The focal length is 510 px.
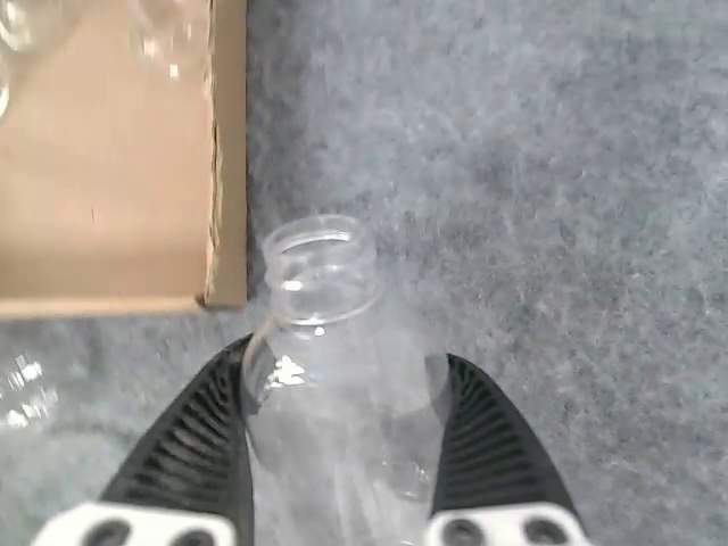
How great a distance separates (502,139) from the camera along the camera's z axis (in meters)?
0.23

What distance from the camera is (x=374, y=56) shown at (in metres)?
0.23

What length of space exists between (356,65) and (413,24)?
3.2 centimetres

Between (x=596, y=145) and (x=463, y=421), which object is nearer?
(x=463, y=421)

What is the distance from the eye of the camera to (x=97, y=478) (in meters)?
0.21

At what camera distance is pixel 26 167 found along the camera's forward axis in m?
0.23

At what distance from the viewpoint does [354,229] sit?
0.22m

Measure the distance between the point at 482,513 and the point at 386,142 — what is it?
0.18 metres

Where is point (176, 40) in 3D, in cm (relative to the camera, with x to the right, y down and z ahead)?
(-9.0, -10.6, 23.3)

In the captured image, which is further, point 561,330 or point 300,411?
point 561,330

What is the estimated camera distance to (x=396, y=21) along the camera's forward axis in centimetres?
23.4

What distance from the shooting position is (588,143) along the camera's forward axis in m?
0.22

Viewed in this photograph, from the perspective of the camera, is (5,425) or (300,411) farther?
(5,425)

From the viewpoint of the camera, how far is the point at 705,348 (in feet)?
0.70

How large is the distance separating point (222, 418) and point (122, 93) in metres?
0.19

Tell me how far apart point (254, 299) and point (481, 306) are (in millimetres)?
98

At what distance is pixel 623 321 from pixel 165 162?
211 millimetres

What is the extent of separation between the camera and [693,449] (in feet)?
0.69

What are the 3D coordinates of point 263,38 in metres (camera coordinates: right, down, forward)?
(-0.051, -0.108, 0.237)

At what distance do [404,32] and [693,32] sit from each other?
128 millimetres

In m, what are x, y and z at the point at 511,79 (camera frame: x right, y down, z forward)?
(0.061, -0.087, 0.229)
